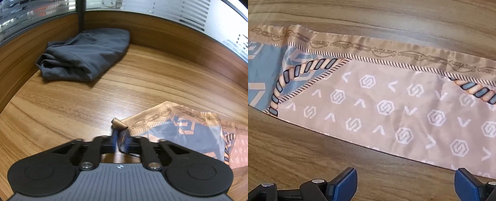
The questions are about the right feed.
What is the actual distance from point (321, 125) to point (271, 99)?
0.090m

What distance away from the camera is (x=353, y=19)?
319 millimetres

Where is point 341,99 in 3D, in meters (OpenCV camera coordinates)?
(-0.036, -0.001, 0.264)

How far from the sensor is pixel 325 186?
9.6 cm

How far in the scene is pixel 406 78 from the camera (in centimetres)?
25.6

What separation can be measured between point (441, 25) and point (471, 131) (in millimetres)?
148

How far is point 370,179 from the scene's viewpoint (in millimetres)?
217

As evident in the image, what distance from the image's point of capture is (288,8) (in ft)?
1.216

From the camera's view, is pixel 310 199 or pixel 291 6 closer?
pixel 310 199

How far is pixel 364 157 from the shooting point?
0.748 feet

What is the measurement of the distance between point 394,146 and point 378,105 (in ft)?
0.160

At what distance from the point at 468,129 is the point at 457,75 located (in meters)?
0.065

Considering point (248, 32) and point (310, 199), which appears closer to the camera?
point (310, 199)

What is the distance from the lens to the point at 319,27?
329 mm

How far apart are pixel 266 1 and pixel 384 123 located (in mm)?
361

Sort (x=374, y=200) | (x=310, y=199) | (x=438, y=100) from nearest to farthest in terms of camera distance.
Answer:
(x=310, y=199)
(x=374, y=200)
(x=438, y=100)

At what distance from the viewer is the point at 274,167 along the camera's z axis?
24.9cm

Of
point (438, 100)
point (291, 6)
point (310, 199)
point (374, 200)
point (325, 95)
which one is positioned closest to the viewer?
point (310, 199)

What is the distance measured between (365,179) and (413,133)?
6.6 cm

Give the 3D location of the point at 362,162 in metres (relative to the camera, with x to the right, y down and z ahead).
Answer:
(-0.010, 0.062, 0.226)

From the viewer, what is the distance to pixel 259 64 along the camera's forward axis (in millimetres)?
327

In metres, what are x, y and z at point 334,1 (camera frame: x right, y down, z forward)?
(-0.064, -0.160, 0.347)

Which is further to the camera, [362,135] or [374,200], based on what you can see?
[362,135]
